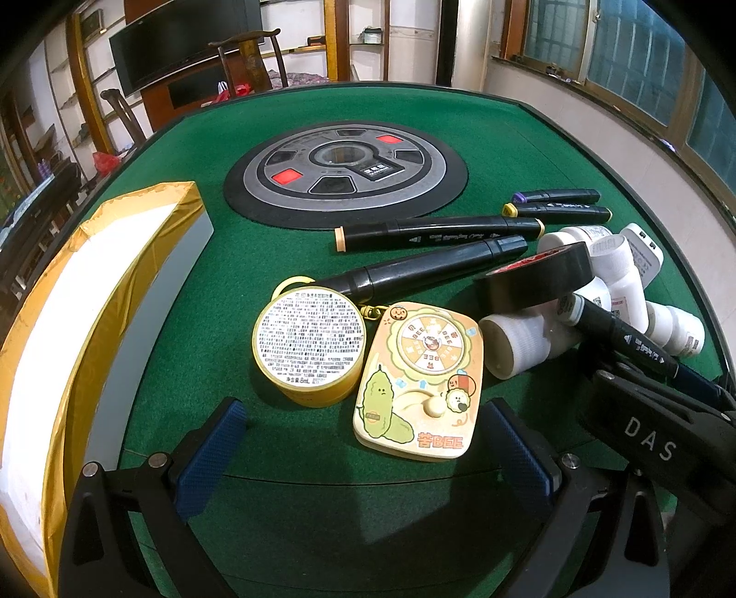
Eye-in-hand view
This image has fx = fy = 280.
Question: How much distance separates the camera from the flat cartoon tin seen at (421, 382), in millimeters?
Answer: It's about 99 millimeters away.

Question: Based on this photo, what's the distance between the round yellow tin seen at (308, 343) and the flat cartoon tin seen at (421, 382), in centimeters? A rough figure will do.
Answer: Roughly 4 centimeters.

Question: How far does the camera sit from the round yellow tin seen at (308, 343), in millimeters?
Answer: Estimated at 93 millimeters.

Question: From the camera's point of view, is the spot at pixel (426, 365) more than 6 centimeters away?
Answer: Yes.

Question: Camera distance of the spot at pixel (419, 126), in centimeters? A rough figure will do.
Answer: The depth is 29 centimeters.

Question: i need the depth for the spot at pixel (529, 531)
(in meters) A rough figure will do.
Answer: Depth: 0.08 meters.

